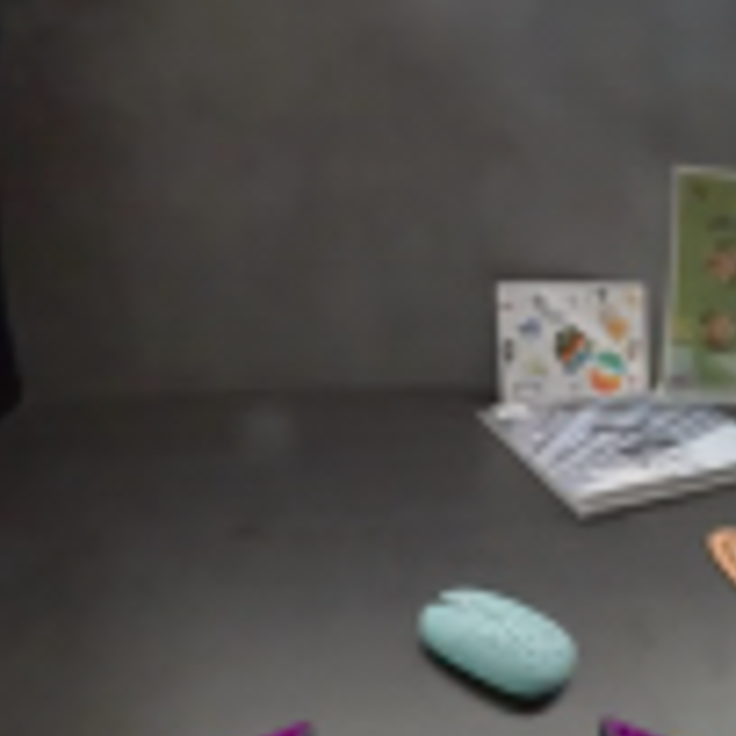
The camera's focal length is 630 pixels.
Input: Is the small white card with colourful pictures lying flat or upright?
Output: Upright
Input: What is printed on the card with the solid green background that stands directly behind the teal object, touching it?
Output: No card touches the teal object; the green one stands at the back right.
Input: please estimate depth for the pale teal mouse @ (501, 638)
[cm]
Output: 35.0
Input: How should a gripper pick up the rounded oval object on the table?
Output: Grip gently across its narrower sides
